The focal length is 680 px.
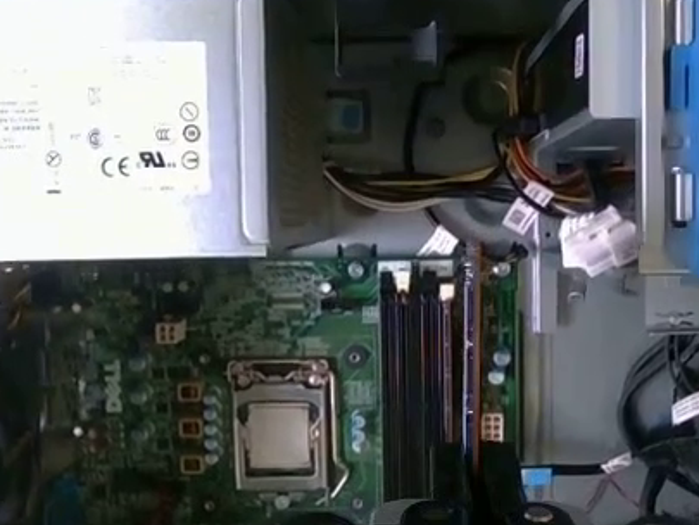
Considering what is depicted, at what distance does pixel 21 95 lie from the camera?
20.2cm

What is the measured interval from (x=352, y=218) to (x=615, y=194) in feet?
0.424

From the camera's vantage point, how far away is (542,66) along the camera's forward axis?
0.255 metres

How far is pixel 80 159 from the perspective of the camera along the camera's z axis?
0.661ft

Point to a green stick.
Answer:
(472, 354)

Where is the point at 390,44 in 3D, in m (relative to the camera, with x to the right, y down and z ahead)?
(0.021, -0.109, 0.340)

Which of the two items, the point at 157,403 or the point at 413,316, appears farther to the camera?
the point at 157,403

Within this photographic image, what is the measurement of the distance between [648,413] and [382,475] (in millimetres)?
144

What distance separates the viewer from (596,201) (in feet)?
1.014

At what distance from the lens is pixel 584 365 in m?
0.350

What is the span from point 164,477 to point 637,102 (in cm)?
28.9

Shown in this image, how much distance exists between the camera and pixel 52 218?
8.01 inches

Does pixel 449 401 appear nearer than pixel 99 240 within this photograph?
No

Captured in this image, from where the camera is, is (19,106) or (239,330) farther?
(239,330)

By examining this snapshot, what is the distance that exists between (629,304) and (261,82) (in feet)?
0.785

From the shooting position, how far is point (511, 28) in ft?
0.961

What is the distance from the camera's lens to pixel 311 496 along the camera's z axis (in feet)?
1.142

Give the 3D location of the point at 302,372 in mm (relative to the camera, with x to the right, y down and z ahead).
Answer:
(-22, 54, 342)
